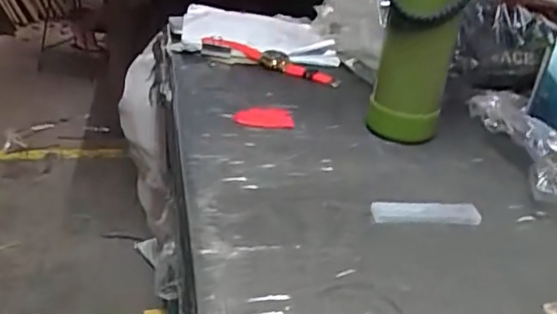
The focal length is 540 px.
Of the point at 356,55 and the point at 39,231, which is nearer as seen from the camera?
the point at 356,55

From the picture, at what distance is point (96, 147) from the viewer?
7.904 feet

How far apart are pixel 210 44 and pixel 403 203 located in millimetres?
487

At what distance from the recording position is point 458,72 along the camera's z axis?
983mm

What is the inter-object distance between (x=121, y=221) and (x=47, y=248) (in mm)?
254

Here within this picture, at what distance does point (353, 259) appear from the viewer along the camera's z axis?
0.48m

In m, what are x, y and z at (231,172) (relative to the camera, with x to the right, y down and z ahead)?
(-0.052, 0.017, 0.591)

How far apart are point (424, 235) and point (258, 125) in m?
0.27

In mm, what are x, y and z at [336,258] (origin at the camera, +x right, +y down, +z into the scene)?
(52, 91, 483)

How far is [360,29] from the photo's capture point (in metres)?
0.99

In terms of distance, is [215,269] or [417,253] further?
[417,253]

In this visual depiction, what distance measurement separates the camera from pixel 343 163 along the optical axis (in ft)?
2.12

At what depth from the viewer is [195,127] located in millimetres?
662

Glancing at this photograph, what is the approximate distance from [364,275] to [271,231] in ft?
0.31

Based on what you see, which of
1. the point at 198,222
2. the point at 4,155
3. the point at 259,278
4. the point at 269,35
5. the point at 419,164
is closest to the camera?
the point at 259,278

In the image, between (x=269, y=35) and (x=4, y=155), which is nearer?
(x=269, y=35)

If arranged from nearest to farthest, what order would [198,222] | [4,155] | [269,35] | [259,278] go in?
1. [259,278]
2. [198,222]
3. [269,35]
4. [4,155]

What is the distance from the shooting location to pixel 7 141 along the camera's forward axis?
7.623 feet

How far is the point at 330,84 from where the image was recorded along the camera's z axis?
34.58 inches

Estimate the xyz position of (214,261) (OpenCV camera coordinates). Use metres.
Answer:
(-0.054, 0.088, 0.455)

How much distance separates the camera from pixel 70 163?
228.0 cm

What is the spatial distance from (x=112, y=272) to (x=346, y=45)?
1.11 m

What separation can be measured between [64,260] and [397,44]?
145.5 centimetres
